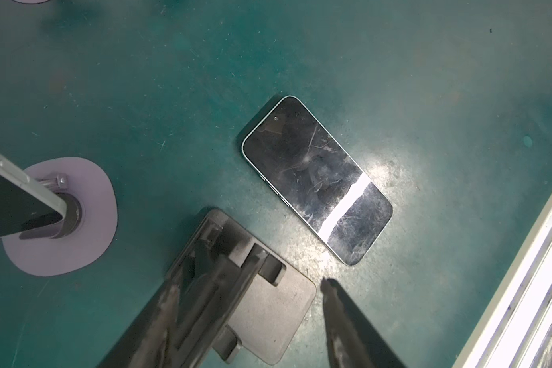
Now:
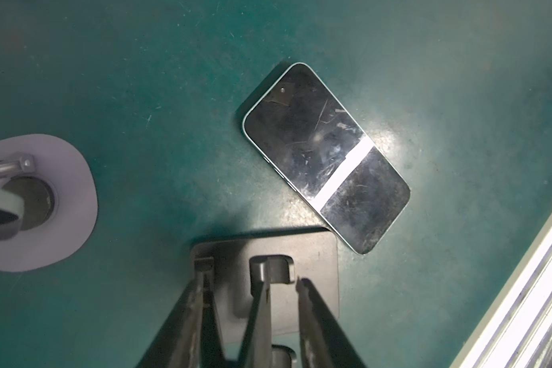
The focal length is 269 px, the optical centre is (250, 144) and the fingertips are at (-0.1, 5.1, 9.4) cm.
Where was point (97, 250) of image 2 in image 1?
[115, 257]
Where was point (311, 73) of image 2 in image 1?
[300, 104]
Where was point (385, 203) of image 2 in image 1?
[370, 218]
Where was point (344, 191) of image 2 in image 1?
[332, 206]
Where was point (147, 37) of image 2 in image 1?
[163, 77]
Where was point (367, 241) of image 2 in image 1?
[354, 253]
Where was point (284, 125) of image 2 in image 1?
[277, 148]
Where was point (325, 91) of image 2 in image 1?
[313, 120]
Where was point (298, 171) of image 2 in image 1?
[290, 188]
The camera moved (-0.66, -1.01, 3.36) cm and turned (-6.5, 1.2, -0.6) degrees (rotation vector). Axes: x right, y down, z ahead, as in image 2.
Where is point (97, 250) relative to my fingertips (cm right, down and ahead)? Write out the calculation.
Same point in image 1: (115, 257)
Lens distortion: small
Corrected for the turn = (115, 257) rotated by (6.5, -1.2, 0.6) degrees = (112, 222)
Parallax in y = 222 - 250 = -28 px
Pixels from centre = 222 - 144 = 78 px
Depth = (focal length * move down - pixels from centre * move ahead) / parallax = (269 * (-1.01) - 78 * 3.36) / (-28) = (-271.69 - 262.08) / (-28) = -533.77 / (-28) = 19.1 cm
Right of the camera ≈ -10.9 cm
Down from the camera ≈ 7.1 cm
Offset = (right, down, depth) - fingertips = (-10.9, 7.1, 19.1) - (-0.1, 5.1, 9.4) = (-10.8, 2.0, 9.7) cm
Would the fingertips close on that exact spot? no
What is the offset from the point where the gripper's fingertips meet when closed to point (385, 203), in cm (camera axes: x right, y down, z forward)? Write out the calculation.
Same point in image 1: (370, 218)
Lens distortion: small
Corrected for the turn = (370, 218) rotated by (6.5, -1.2, 0.6) degrees = (360, 187)
Parallax in x = 360 - 385 = -25 px
Pixels from centre = 360 - 250 = 110 px
Depth = (focal length * move right - pixels from centre * move ahead) / parallax = (269 * (-0.66) - 110 * 3.36) / (-25) = (-177.54 - 369.6) / (-25) = -547.14 / (-25) = 21.9 cm
Right of the camera ≈ 11.1 cm
Down from the camera ≈ 4.5 cm
Offset = (right, down, depth) - fingertips = (11.1, 4.5, 21.9) - (-0.1, 5.1, 9.4) = (11.2, -0.6, 12.5) cm
Would the fingertips close on that exact spot? no
